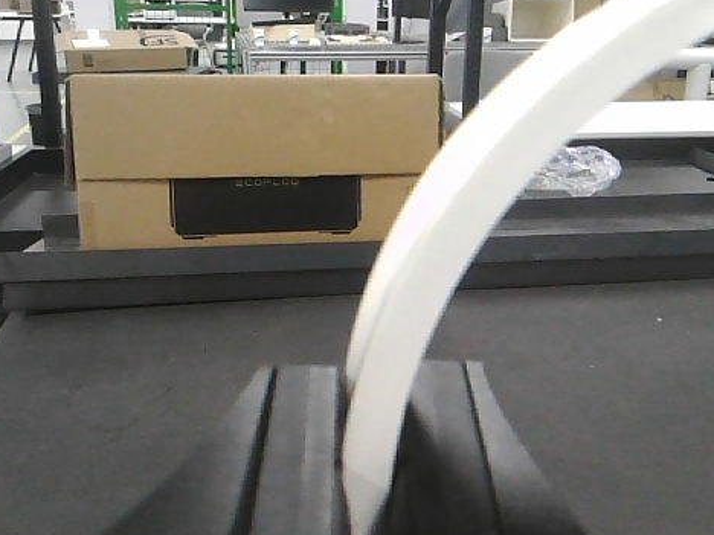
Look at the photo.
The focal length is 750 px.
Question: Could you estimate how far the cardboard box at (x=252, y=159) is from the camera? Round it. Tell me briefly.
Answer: Approximately 93cm.

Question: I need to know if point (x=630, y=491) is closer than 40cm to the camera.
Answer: no

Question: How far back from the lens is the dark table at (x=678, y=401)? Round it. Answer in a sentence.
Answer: I'd say 78cm.

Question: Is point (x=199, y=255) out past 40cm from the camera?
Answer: yes

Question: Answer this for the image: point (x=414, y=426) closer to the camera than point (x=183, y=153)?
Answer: yes

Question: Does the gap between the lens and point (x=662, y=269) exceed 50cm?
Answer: yes

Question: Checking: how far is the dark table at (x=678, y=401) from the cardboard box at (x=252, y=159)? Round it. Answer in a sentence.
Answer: My estimate is 54cm.

